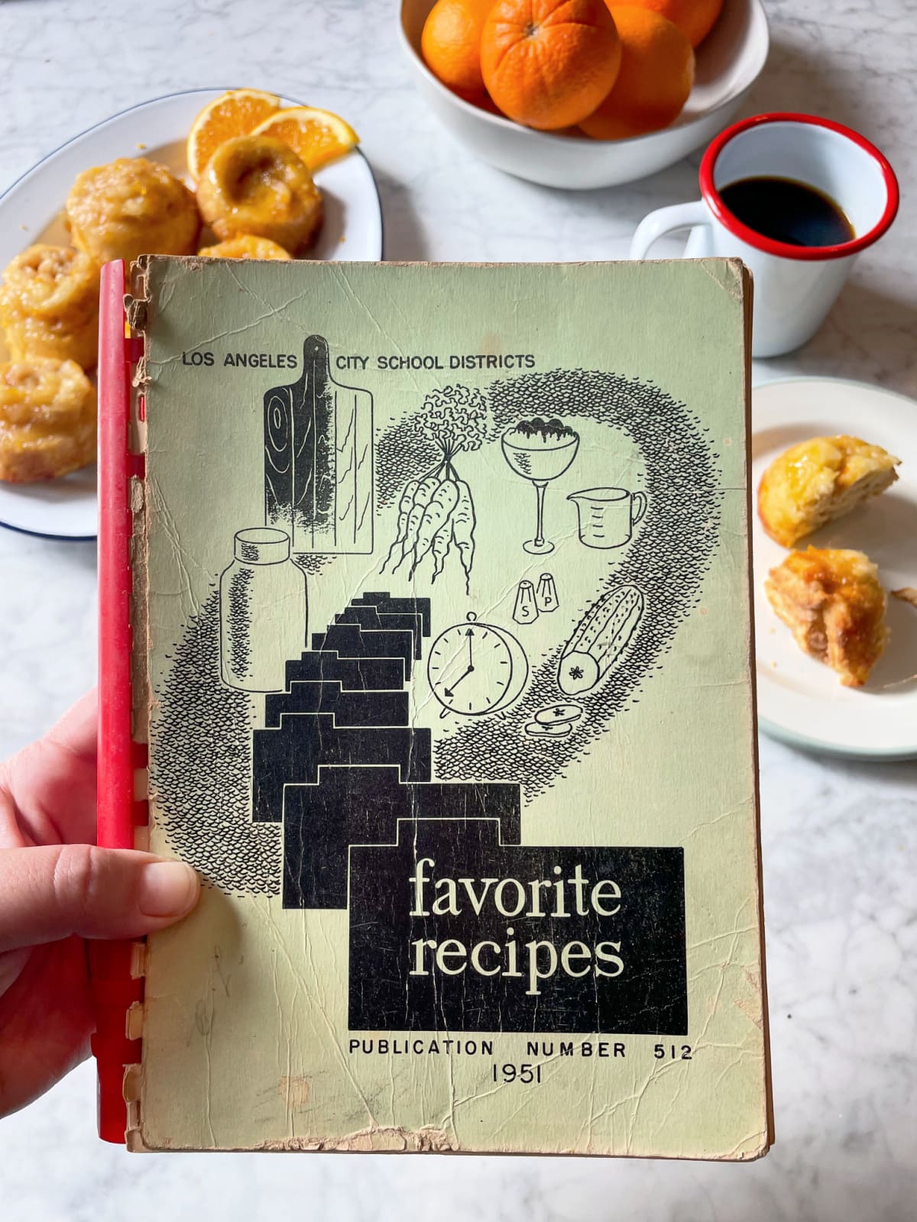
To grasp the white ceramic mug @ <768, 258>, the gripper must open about 9.5 cm.
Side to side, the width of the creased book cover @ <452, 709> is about 17.2 cm.
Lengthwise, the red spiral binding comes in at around 24.6 cm.
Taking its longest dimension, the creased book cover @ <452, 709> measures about 24.7 cm.
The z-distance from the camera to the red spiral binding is 38.3 cm.
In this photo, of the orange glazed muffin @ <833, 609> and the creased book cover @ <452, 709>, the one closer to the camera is the creased book cover.
